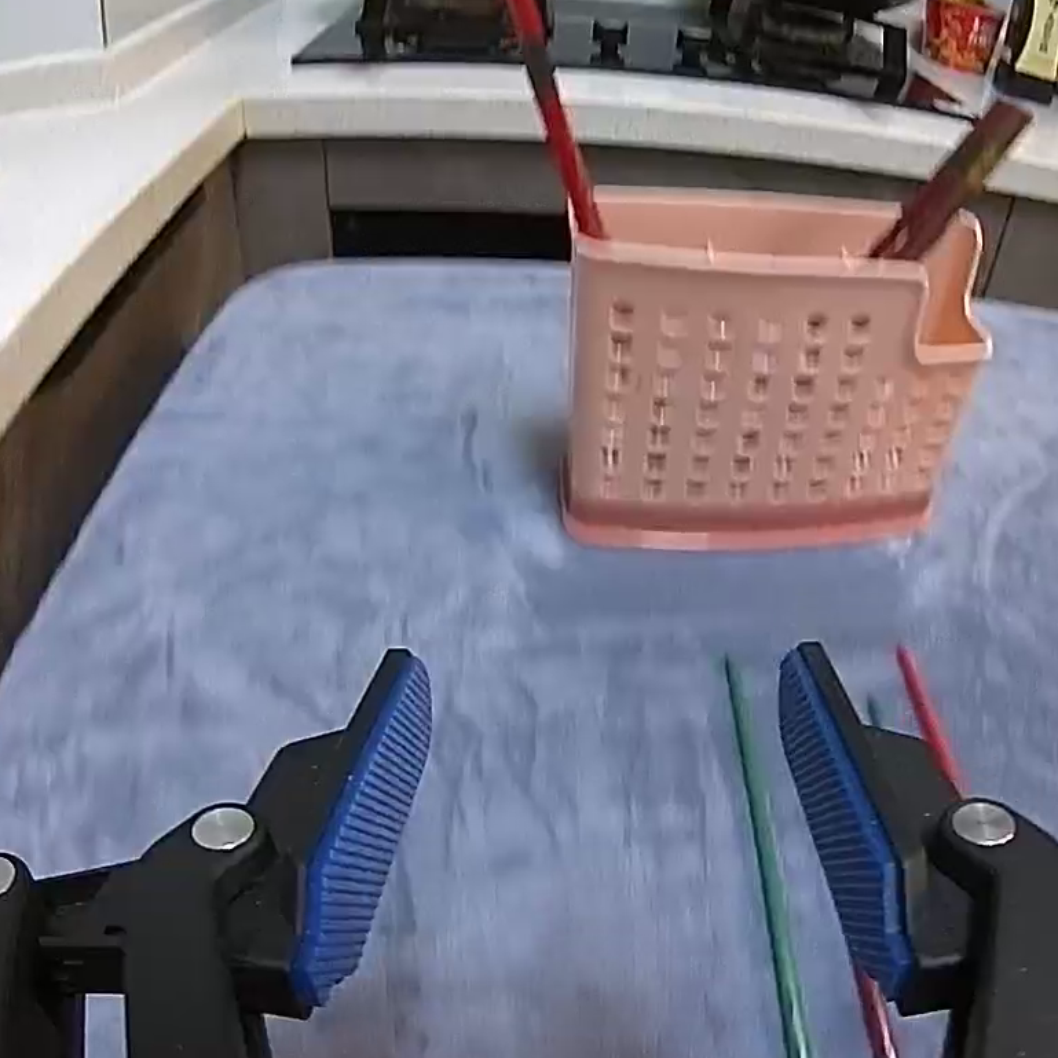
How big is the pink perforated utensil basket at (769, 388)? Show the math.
Actual size ≈ 16.0 cm
Edges: (771, 548), (786, 196)
Apparent size = sqrt((786 - 771)^2 + (548 - 196)^2) = 352 px
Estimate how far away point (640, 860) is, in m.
0.26
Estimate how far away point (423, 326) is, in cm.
51.7
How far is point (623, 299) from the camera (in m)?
0.31
